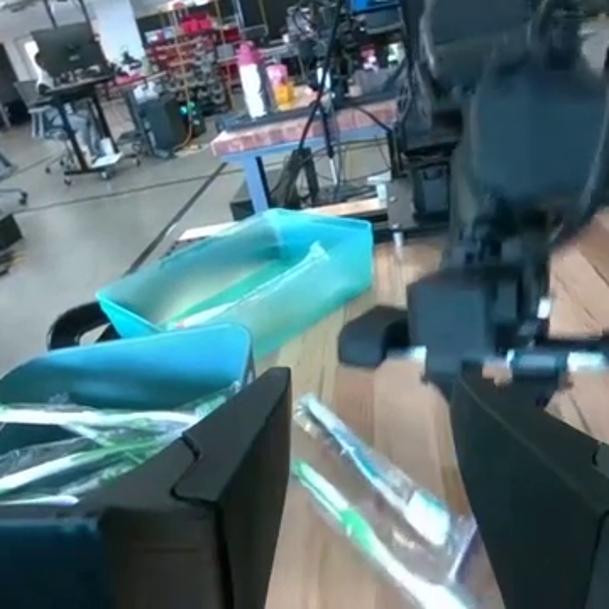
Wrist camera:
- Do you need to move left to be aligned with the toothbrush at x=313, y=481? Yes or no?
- yes
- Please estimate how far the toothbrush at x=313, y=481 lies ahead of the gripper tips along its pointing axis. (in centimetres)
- 21.1 cm
